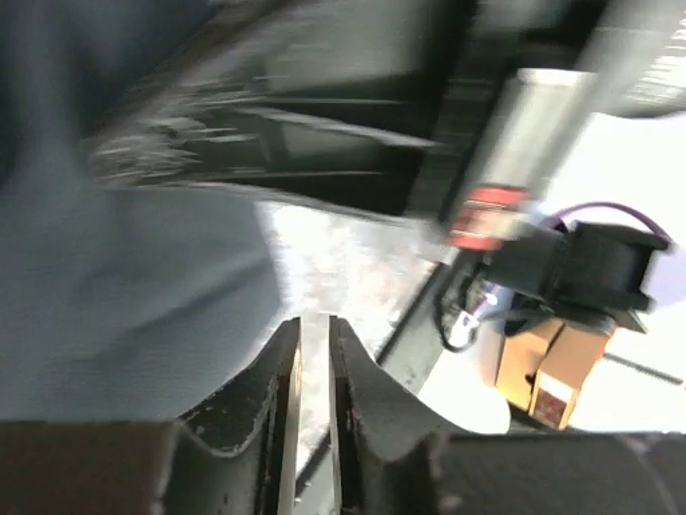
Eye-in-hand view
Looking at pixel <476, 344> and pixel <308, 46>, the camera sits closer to pixel <308, 46>.
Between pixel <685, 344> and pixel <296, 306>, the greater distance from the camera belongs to pixel <685, 344>.
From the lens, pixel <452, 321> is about 46 cm away.
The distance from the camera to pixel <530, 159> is 11 cm.
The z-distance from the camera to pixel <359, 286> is 30 cm.
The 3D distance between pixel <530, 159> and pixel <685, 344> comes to 105 cm.
